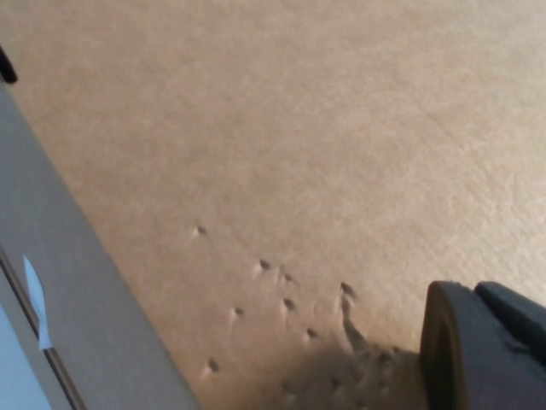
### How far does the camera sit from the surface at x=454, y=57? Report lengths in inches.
The camera is 7.1 in from the surface at x=454, y=57.

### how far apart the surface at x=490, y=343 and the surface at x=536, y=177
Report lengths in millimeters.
87 mm

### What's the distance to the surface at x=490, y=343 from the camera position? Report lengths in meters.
Somewhere near 0.088 m.

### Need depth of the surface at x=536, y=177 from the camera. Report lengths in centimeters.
It's about 15.7 cm away.

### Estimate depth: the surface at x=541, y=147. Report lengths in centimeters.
Approximately 16.5 cm.

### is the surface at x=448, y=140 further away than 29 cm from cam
No.

